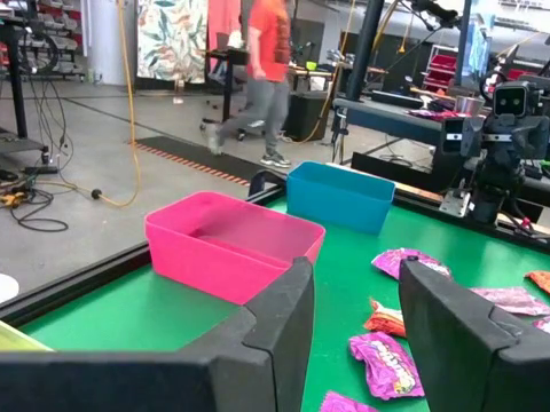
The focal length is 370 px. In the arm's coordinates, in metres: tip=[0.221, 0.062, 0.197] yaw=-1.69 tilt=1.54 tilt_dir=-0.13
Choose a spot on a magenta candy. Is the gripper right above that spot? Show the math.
Magenta candy: at (393, 379)
Spot straight below the gripper: below the image
Gap right in the image: about 0.092 m
Gap up in the image: about 0.159 m
Image right, in the arm's axes = (cos(yaw), sin(yaw)) = (cos(-1.69), sin(-1.69)) = (-0.119, -0.993)
Image up, in the arm's axes = (-sin(yaw), cos(yaw)) = (0.993, -0.119)
Move = gap right * image right + gap up * image up = 0.092 * (-0.119, -0.993) + 0.159 * (0.993, -0.119) = (0.147, -0.110) m
Target = tip + move = (0.221, 0.062) + (0.147, -0.110) = (0.368, -0.048) m
Distance to move = sqrt(0.147^2 + (-0.110)^2) = 0.184 m
Lined up (within 0.02 m)? 0.184 >= 0.02, so no
